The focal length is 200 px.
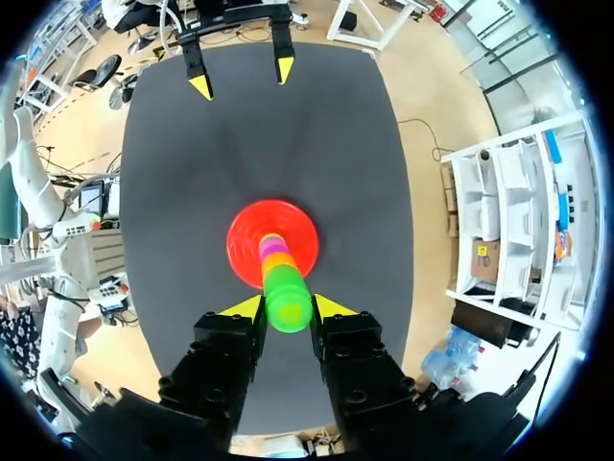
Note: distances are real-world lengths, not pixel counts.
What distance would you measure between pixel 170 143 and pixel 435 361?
2236 millimetres

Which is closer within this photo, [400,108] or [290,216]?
[290,216]

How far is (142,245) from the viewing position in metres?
0.347

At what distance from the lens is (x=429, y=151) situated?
1.225 m

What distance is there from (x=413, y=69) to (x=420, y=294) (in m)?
1.965

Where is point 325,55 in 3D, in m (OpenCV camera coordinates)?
(0.081, -0.446, 0.393)

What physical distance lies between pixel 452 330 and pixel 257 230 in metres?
2.085

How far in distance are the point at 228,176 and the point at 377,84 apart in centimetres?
44.5

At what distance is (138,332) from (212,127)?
1478 mm

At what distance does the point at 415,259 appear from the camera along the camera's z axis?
1219 mm

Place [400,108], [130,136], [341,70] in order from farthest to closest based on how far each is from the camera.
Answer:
[400,108] > [341,70] > [130,136]

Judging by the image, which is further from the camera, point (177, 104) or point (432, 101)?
point (432, 101)

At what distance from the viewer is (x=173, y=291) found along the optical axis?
358 mm

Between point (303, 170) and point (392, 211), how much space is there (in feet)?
0.716

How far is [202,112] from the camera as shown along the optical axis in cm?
36.0

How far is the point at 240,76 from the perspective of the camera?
1.206 ft

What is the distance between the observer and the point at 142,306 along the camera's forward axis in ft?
1.135

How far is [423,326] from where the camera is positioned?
49.23 inches

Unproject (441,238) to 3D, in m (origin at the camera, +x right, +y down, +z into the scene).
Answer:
(1.112, 0.109, 1.246)

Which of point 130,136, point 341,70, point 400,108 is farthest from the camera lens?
point 400,108

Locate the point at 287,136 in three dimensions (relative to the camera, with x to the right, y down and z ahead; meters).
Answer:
(-0.016, -0.177, 0.386)

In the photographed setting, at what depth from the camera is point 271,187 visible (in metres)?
0.384
